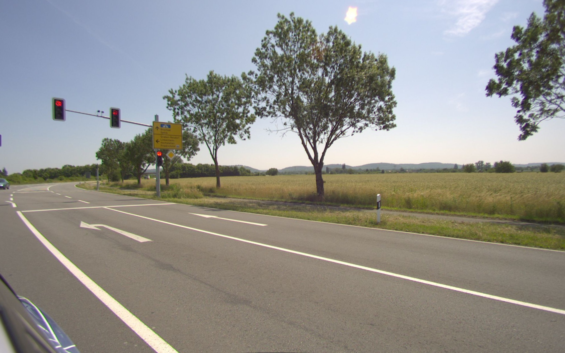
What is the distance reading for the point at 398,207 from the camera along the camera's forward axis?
1700 cm

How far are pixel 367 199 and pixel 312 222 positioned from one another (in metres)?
9.59

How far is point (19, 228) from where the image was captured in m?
8.76

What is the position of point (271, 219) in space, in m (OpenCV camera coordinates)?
(-0.26, 1.60, 11.12)

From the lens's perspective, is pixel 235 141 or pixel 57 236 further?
pixel 235 141

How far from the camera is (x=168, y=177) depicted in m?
42.7

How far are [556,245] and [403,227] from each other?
345 cm

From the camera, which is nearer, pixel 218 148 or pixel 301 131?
pixel 301 131

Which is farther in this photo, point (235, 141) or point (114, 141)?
point (114, 141)

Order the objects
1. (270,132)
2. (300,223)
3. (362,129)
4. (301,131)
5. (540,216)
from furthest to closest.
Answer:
(270,132)
(301,131)
(362,129)
(540,216)
(300,223)

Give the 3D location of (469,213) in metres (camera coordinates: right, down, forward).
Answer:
(9.03, 1.72, 13.85)

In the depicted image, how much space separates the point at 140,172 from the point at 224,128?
27.1m

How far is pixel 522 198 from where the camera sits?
15.7 m

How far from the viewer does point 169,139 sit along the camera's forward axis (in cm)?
2265

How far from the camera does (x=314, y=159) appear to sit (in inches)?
861

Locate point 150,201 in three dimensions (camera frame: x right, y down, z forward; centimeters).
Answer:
(-880, 175, 2019)

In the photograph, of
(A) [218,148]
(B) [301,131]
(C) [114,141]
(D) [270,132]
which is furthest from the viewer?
(C) [114,141]

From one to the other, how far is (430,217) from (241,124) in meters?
20.8

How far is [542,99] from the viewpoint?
12.5m

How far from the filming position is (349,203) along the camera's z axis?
63.8ft

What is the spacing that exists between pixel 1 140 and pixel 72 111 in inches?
929

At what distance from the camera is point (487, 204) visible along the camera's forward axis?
14.2 m

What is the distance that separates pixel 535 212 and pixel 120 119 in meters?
24.2
